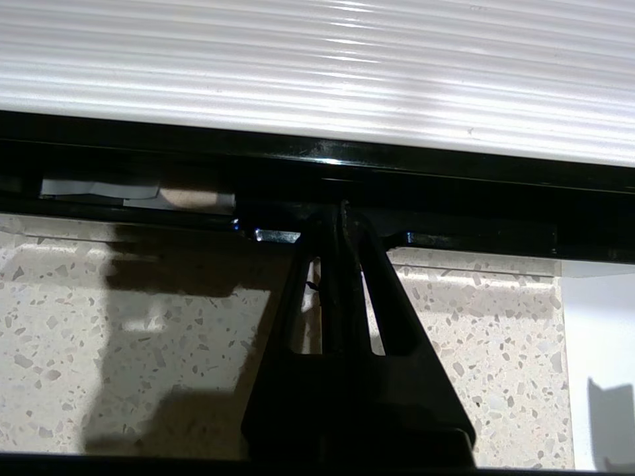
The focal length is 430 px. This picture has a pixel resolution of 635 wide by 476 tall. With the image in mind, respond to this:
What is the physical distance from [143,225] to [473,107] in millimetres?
93

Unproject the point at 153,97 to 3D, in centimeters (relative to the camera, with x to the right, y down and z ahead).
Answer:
(-4.1, -3.5, 10.5)

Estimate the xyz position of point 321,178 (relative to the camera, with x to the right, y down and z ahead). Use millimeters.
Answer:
(1, -16, 117)

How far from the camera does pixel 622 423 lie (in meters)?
0.31

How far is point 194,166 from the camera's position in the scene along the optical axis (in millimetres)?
113

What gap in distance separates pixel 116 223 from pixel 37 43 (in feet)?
0.16

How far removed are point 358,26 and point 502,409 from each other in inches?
5.85

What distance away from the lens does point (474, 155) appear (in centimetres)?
11.2

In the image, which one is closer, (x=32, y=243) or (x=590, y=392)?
(x=32, y=243)

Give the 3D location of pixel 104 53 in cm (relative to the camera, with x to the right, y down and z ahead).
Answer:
(-5.4, -4.7, 10.7)

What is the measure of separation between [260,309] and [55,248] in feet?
0.27

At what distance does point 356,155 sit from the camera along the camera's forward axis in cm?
10.8

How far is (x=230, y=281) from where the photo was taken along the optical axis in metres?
0.17

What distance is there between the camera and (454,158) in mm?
111

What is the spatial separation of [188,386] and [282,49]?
12.0cm

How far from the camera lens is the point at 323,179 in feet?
0.39

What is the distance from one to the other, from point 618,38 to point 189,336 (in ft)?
0.55

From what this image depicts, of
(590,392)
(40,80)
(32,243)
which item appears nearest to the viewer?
(40,80)

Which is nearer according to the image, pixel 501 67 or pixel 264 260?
pixel 501 67

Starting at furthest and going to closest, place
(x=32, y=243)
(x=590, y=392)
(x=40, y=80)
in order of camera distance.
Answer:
(x=590, y=392) > (x=32, y=243) > (x=40, y=80)

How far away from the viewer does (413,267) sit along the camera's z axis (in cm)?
17.6

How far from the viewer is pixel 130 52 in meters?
0.11
